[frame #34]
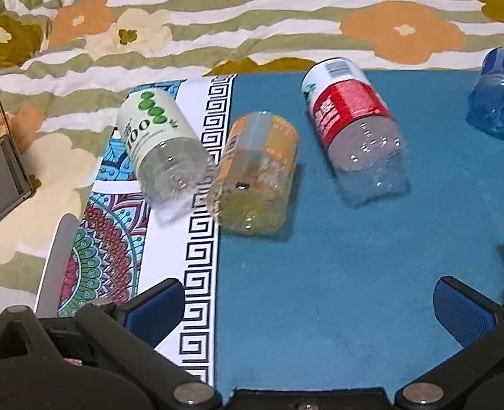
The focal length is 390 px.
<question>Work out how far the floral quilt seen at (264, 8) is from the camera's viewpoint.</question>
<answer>83.8 cm or so.</answer>
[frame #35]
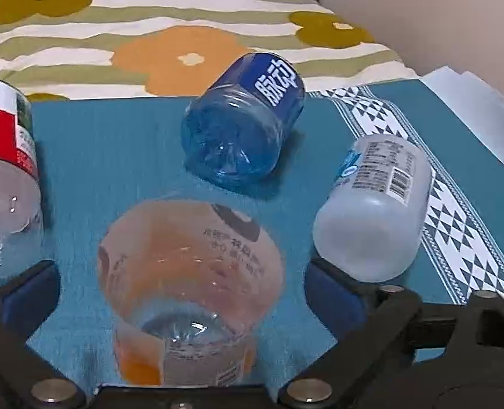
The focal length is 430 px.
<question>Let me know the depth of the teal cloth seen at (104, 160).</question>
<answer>It's about 27.2 cm away.</answer>
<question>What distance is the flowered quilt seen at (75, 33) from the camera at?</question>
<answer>I'd say 74.5 cm.</answer>
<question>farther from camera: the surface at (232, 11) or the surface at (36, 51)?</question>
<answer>It's the surface at (232, 11).</answer>
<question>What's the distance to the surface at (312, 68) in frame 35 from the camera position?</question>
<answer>Around 75.0 cm.</answer>
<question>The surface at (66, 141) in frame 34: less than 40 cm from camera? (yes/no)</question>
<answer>no</answer>
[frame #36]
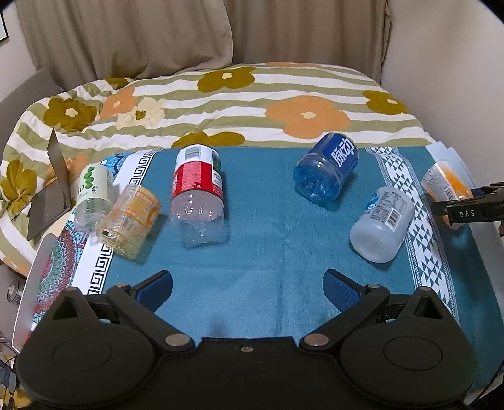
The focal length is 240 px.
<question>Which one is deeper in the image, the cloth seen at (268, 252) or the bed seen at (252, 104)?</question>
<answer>It would be the bed.</answer>
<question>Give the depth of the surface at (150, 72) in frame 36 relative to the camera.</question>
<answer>112.2 cm or so.</answer>
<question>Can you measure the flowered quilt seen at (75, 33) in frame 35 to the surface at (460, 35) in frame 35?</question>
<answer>That's roughly 80.2 cm.</answer>
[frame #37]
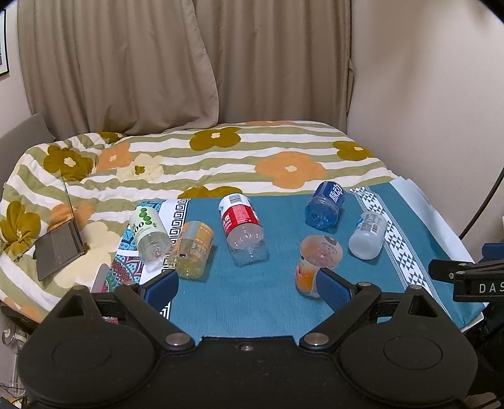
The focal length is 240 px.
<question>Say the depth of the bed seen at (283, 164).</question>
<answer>93.1 cm from the camera.</answer>
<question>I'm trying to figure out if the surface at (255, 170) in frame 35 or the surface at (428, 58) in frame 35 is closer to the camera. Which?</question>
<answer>Going with the surface at (255, 170) in frame 35.</answer>
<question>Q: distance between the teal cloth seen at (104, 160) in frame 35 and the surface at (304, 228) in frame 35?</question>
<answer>Around 13.6 cm, point to point.</answer>
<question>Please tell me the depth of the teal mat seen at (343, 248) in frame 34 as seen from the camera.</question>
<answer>Approximately 27.8 cm.</answer>
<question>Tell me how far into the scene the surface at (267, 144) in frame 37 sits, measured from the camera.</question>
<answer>Estimated at 104.4 cm.</answer>
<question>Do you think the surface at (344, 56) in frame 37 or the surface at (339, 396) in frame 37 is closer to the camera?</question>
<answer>the surface at (339, 396) in frame 37</answer>
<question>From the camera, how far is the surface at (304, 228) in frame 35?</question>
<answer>The depth is 26.1 cm.</answer>
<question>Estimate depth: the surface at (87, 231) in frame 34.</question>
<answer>Approximately 30.4 cm.</answer>
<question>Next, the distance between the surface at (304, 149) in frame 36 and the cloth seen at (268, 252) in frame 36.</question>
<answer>About 18.7 cm, straight-line.</answer>
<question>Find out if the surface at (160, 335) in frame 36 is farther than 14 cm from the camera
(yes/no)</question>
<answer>no</answer>
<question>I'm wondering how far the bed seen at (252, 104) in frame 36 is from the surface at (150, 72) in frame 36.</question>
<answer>It's about 84.5 cm.</answer>
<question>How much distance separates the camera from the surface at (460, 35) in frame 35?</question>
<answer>Roughly 80.1 cm.</answer>
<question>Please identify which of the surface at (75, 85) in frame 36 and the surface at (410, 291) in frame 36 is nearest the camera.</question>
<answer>The surface at (410, 291) in frame 36 is closer.</answer>
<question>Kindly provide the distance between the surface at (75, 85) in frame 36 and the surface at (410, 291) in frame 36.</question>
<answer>I'd say 179.0 cm.</answer>
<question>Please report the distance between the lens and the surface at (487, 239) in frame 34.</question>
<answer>About 26.1 cm from the camera.</answer>
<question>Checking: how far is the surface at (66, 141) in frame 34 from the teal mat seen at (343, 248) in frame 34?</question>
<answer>approx 59.5 cm</answer>
